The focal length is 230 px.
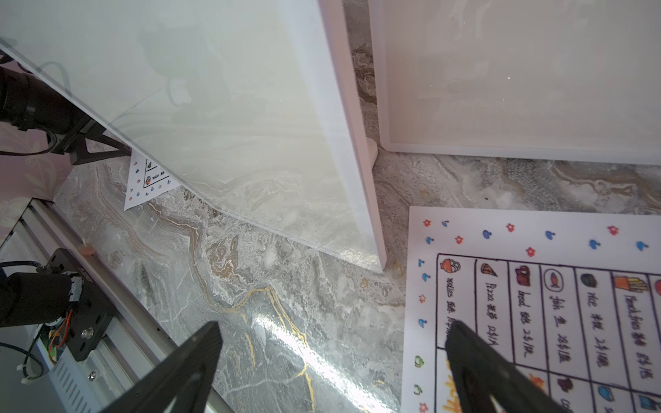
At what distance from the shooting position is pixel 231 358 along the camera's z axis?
0.245 meters

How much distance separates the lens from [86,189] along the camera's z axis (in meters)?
0.435

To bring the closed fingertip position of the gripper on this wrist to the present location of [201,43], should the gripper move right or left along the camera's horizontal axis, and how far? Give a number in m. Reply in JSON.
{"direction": "left", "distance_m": 0.040}

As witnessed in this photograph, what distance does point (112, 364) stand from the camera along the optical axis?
0.295 metres

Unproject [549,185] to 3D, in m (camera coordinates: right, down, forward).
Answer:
(0.186, -0.014, 0.197)

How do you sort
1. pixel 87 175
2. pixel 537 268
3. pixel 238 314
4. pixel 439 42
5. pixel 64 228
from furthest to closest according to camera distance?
1. pixel 87 175
2. pixel 64 228
3. pixel 238 314
4. pixel 537 268
5. pixel 439 42

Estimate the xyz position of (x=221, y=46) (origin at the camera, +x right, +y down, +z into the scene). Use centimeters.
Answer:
(-3.3, -4.3, 6.9)

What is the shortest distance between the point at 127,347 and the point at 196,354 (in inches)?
12.97

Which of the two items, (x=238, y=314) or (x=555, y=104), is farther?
(x=238, y=314)

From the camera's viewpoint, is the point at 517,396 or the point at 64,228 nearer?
the point at 517,396

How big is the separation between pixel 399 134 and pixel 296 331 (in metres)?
0.210

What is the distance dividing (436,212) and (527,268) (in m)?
0.078

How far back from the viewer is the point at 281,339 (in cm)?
23.4

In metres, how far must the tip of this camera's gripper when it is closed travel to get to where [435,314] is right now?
0.140

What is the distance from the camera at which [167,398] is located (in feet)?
0.219

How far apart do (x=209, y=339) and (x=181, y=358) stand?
0.049 ft

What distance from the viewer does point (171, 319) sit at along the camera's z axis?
0.938 ft

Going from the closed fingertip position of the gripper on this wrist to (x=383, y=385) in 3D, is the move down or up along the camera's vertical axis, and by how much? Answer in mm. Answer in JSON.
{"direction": "down", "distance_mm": 92}

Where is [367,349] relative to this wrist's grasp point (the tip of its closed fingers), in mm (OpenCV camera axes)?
(32, 71, 111)

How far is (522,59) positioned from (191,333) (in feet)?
1.277

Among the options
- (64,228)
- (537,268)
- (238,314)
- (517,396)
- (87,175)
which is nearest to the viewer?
(517,396)

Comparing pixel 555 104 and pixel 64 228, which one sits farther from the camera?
pixel 64 228

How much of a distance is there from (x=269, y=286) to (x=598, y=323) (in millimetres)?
273

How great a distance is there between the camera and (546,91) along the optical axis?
163 millimetres

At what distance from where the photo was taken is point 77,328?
32.2 centimetres

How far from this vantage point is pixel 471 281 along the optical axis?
0.195 m

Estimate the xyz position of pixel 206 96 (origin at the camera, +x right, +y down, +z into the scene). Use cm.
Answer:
(-5.0, -4.0, 9.4)
